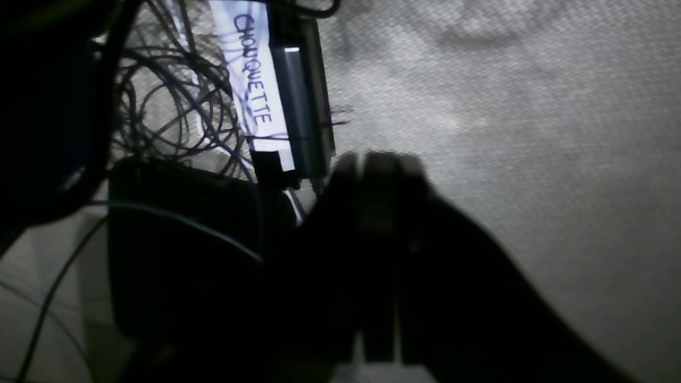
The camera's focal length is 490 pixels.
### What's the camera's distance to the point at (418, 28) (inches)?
23.5 inches

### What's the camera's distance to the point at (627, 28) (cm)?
56.9 centimetres

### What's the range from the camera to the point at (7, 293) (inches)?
35.8 inches

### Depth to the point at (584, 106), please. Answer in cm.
62.5 centimetres

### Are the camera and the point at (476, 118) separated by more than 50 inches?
no

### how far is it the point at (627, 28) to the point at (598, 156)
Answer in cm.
17.2 centimetres

